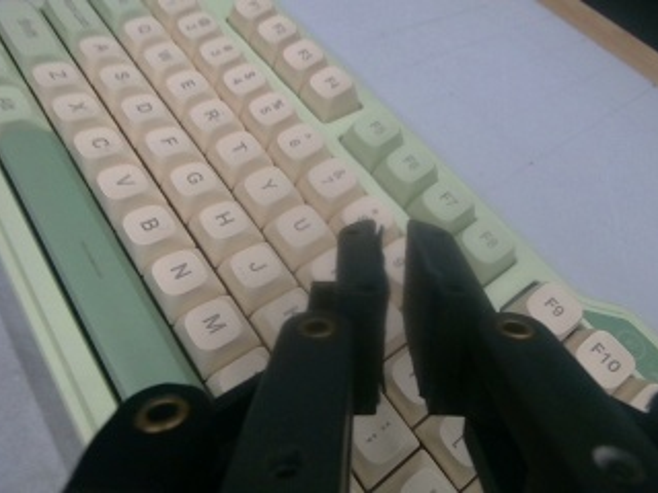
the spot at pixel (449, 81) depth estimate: 0.251 m.
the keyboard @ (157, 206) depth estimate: 0.139 m.
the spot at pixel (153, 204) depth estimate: 0.140 m.
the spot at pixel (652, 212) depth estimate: 0.217 m.
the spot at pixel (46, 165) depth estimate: 0.144 m.
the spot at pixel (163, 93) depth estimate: 0.170 m.
